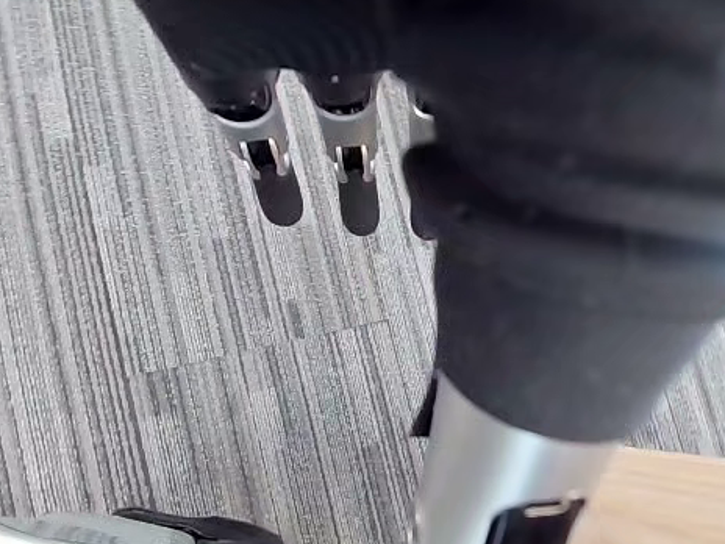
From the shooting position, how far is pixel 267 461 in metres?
0.534

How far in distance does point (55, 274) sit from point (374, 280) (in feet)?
1.125

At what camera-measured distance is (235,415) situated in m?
0.537

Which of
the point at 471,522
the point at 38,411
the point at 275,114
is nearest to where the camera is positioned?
the point at 471,522

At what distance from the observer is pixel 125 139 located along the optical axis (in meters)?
0.584

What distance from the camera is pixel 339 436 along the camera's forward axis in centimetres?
56.1

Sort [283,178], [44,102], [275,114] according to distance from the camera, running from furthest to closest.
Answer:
[44,102]
[283,178]
[275,114]

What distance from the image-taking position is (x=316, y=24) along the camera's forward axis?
0.223 ft

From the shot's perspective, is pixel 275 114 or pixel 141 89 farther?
pixel 141 89

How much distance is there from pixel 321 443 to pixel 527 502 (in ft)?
1.737

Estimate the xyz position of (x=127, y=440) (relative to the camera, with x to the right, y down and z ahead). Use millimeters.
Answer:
(-240, 174, 505)

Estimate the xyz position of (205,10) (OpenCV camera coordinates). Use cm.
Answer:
(-2.1, -3.6, 7.2)

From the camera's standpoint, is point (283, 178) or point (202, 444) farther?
point (202, 444)

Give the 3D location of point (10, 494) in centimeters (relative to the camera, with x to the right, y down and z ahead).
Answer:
(-33.0, 21.1, 46.8)

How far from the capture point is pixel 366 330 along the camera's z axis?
1.976 ft

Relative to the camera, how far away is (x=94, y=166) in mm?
567

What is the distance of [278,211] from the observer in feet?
0.679

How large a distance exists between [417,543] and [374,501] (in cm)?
53.5

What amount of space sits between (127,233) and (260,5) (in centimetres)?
54.5

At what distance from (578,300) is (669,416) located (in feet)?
2.731

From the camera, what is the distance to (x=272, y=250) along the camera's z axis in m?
0.596

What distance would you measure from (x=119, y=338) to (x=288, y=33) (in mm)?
527

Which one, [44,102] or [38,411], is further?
[44,102]
